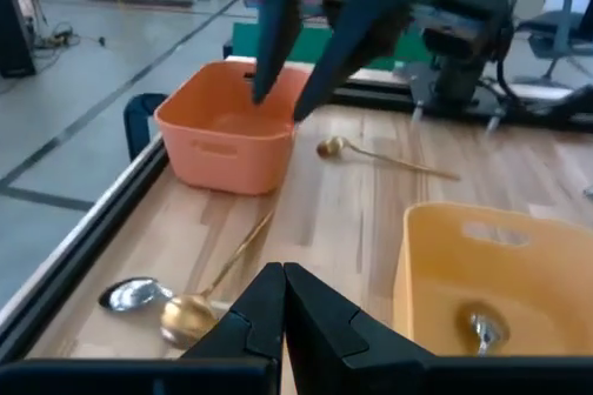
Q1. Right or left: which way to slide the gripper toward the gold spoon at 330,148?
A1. right

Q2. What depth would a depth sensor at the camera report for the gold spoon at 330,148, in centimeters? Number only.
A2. 48.9

